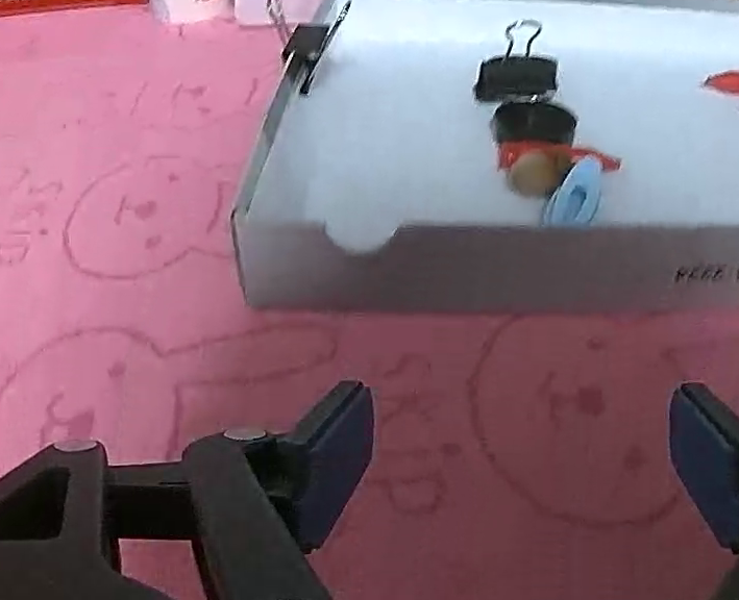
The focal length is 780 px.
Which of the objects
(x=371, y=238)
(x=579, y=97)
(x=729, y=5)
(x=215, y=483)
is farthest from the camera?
(x=729, y=5)

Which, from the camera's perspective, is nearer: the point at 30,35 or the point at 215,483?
the point at 215,483

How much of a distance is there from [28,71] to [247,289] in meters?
0.263

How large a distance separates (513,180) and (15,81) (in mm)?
290

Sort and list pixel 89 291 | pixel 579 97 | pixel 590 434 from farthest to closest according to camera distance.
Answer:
pixel 579 97 > pixel 89 291 > pixel 590 434

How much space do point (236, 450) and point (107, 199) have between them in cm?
21.7

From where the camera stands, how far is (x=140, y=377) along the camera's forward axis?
0.220 metres

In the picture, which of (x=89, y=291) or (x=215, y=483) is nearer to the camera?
(x=215, y=483)

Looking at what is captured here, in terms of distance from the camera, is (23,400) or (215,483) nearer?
(215,483)

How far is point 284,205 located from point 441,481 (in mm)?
112

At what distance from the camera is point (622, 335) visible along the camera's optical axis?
0.223 meters

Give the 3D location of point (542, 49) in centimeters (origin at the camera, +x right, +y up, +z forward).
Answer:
(8.8, 13.0, 38.3)

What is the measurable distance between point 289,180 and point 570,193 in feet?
0.325

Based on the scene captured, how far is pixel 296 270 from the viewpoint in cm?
22.7

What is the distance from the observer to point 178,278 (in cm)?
25.4

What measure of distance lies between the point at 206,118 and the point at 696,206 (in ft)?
0.709

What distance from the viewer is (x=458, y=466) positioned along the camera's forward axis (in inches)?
7.58

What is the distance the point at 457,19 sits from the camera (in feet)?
1.289

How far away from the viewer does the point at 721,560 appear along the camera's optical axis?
16.3cm

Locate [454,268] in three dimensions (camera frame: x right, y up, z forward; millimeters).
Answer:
(24, 9, 222)

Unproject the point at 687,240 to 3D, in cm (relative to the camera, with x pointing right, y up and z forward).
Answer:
(9.1, 1.6, 21.0)

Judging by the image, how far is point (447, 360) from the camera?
220mm

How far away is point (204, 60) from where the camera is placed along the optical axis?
400 mm
